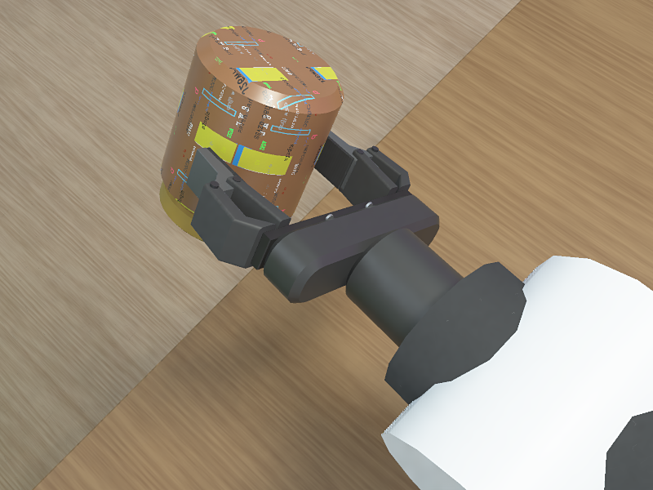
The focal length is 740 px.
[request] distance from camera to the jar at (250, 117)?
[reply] 0.389 metres.
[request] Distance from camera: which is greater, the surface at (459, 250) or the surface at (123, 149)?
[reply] The surface at (123, 149).
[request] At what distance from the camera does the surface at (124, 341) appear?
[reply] 1.415 metres.
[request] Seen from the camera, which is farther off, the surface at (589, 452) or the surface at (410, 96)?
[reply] The surface at (410, 96).
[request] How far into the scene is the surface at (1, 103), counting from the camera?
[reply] 1.686 metres.
